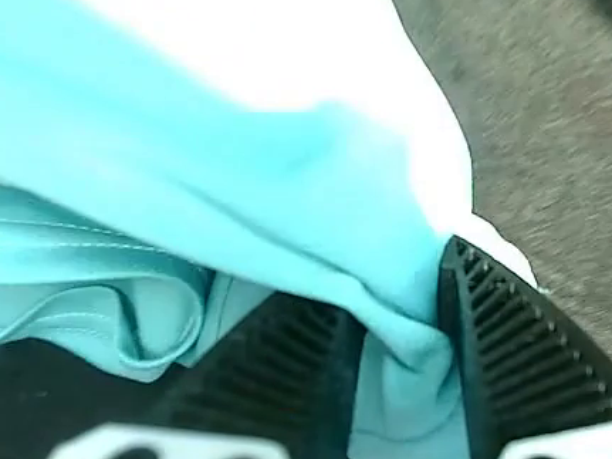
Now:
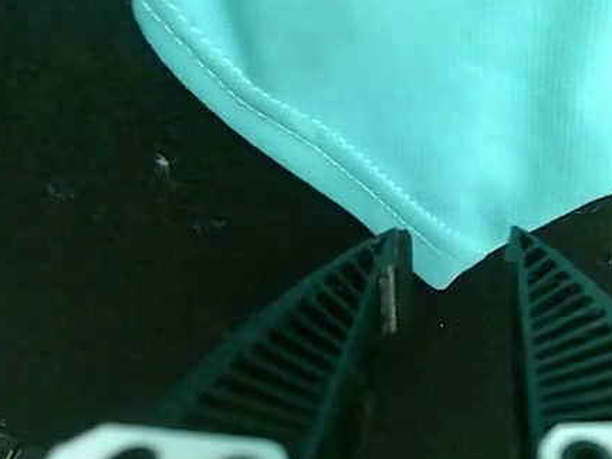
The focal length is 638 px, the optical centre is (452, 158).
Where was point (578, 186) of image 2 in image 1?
hidden
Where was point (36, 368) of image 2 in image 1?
out of view
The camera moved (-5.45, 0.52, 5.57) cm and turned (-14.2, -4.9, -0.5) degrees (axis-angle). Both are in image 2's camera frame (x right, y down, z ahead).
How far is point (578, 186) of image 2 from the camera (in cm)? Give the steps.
In image 1: hidden, so can't triangulate
Depth by eye ≈ 16.5 cm
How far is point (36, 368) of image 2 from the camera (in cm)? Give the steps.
In image 1: out of view, so can't triangulate
Depth by eye ≈ 21.1 cm
